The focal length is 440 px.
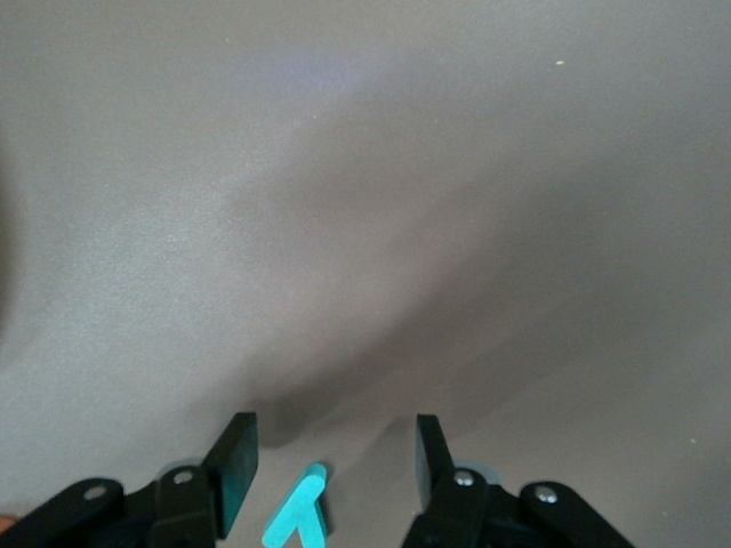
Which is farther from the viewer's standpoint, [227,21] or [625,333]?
[625,333]

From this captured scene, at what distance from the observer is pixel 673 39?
151 mm

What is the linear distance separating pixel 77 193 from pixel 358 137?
0.10 metres

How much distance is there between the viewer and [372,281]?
15.9cm

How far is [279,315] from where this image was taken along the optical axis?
159 millimetres

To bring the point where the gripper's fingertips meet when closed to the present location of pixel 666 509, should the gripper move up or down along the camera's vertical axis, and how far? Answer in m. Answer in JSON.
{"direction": "down", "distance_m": 0.036}

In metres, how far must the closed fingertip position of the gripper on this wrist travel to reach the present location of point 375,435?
0.01

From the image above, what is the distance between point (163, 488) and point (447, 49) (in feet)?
0.51

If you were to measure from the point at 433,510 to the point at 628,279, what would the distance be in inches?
4.60

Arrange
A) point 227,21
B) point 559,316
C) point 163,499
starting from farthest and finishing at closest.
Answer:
point 559,316, point 227,21, point 163,499

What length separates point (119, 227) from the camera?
15.2 cm

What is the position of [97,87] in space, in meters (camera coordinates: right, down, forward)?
(-0.090, -0.063, 0.145)

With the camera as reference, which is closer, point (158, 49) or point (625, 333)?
point (158, 49)

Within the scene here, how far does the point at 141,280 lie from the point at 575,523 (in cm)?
14.8

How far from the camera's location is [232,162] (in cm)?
15.1

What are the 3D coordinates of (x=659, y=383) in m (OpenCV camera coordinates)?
(0.113, 0.042, 0.170)

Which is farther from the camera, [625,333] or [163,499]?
[625,333]

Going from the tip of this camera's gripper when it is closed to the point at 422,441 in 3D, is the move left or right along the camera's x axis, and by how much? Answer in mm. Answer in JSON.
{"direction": "right", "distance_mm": 27}

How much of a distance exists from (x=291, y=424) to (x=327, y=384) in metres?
0.02

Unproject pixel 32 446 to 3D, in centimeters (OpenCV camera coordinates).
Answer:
(-12.4, 6.3, 16.2)

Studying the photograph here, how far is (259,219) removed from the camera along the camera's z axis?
0.505 feet

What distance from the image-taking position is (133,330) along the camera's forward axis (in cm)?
15.7

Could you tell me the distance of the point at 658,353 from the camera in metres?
0.17

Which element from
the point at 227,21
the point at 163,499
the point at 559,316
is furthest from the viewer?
the point at 559,316

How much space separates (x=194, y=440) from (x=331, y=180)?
10.9cm

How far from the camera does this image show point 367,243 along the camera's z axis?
15.7 cm

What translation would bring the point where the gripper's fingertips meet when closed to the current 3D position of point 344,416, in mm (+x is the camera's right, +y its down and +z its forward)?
(2, -7, 2)
